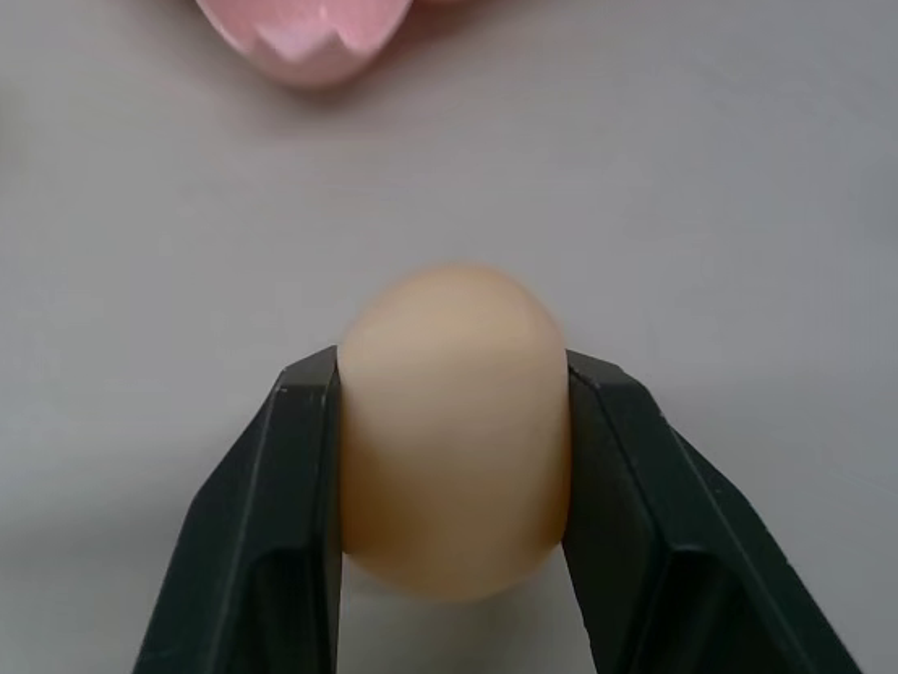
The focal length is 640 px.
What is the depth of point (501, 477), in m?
0.08
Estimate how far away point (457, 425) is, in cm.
7.8
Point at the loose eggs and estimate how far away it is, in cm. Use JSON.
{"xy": [453, 428], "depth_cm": 7.8}
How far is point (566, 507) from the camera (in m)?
0.08
